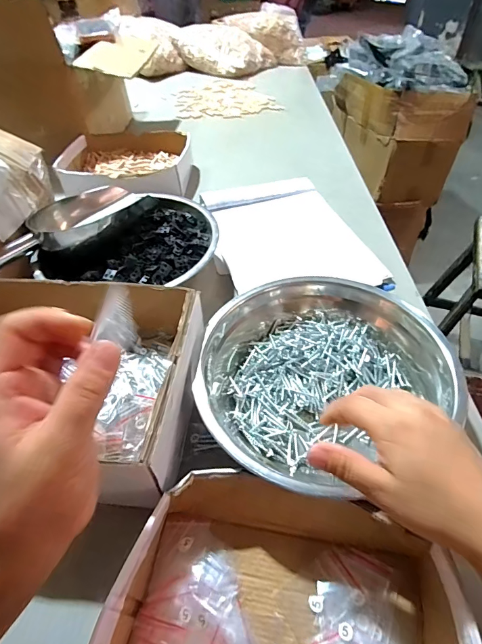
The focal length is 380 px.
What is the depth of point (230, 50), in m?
1.240
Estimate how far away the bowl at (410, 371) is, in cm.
41.1
